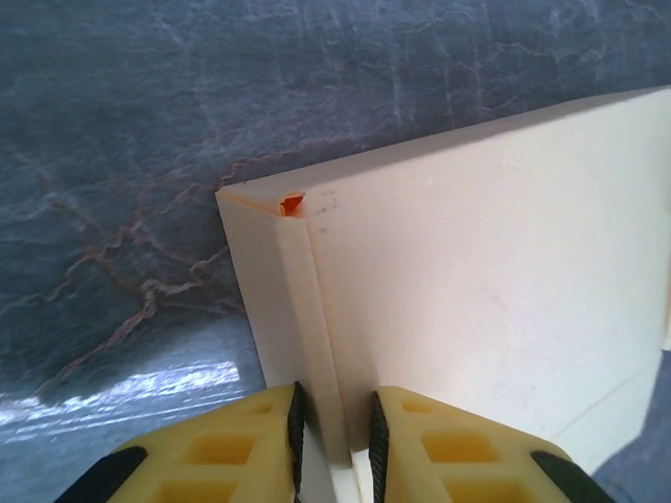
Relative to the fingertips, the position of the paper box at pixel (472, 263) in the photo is higher.
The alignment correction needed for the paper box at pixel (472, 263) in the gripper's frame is 1.3 inches right and 1.1 inches up.
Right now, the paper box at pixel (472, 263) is 1.8 inches from the gripper tips.
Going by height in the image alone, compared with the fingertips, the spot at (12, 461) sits lower.
